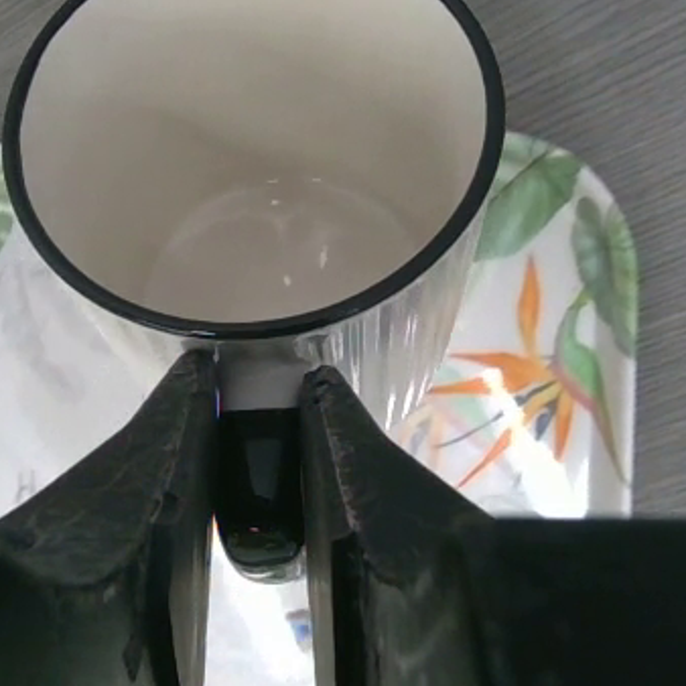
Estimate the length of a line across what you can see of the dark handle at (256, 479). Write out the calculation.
True span ≈ 2.7 cm
Edges: (254, 410), (261, 580)
Span in pixels = √((261 - 254)² + (580 - 410)²) = 170 px
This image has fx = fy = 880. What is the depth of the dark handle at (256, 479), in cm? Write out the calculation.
Depth = focal length × true span / span in pixels = 880 × 2.7 / 170 = 14.0 cm
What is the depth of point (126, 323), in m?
0.139
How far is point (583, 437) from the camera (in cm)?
27.7
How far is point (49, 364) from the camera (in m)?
0.335
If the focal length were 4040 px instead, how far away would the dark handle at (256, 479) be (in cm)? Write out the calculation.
Depth = focal length × true span / span in pixels = 4040 × 2.7 / 170 = 64.2 cm
